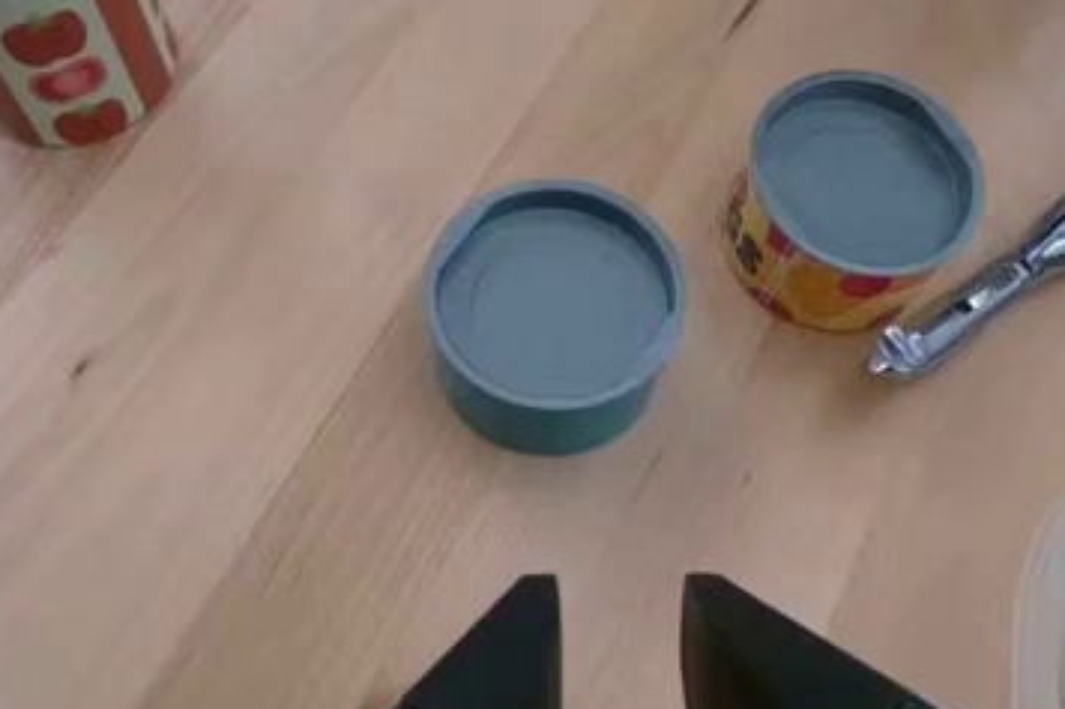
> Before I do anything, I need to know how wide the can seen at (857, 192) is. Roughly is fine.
7 centimeters
